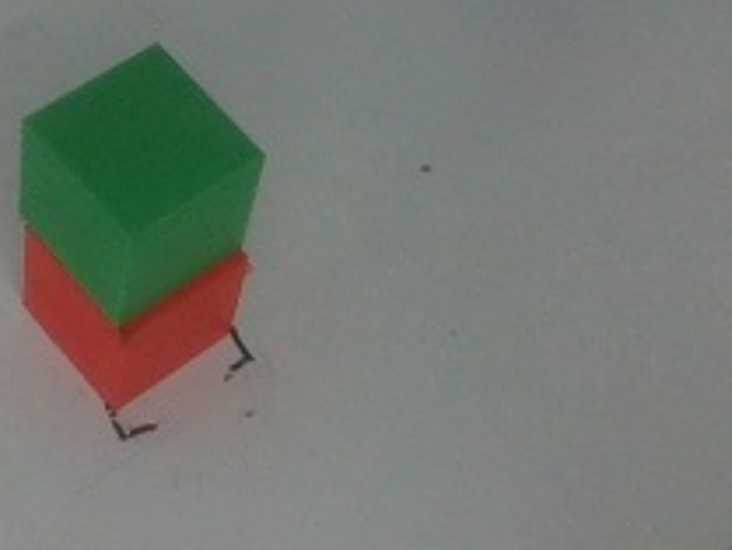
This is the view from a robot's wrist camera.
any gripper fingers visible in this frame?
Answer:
No, there are no gripper fingers in view.
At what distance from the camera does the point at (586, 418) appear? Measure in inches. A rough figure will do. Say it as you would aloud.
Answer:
twenty-one inches
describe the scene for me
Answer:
A green cube is stacked on a red block on the left side of a plain grey-white surface. There are black corner marks drawn near the base of the stack and a few small dark specks on the surface. The right side is otherwise empty.
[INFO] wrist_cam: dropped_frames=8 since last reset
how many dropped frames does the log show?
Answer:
8 frames
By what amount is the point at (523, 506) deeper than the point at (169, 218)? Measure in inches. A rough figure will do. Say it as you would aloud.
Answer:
four inches
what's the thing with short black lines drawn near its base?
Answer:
A red block
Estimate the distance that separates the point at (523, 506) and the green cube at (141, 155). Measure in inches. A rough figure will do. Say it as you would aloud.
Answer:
seven inches
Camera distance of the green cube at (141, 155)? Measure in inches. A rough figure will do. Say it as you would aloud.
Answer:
seventeen inches
